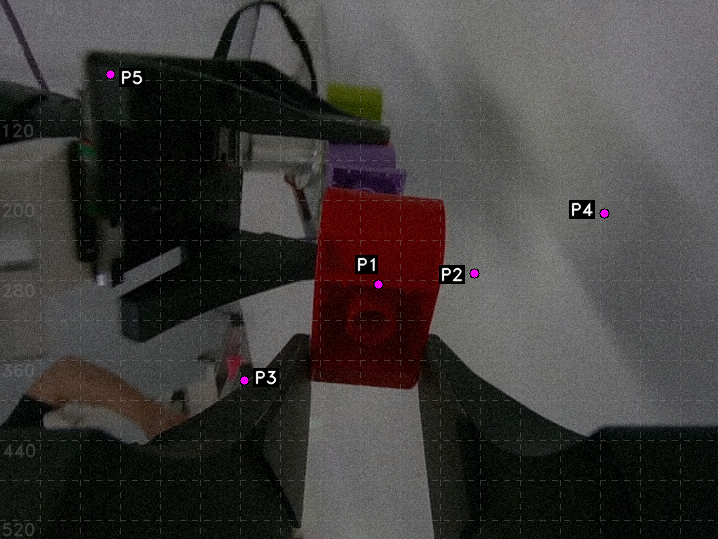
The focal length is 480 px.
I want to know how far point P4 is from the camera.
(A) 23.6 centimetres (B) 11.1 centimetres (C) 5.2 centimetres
A
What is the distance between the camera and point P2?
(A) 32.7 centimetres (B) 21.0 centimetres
A
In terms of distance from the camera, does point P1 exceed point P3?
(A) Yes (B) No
B
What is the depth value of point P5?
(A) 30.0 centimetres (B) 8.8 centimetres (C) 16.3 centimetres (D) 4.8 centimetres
C
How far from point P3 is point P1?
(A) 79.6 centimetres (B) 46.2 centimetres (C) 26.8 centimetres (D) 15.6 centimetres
A
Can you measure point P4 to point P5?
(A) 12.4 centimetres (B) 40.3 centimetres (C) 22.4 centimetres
C
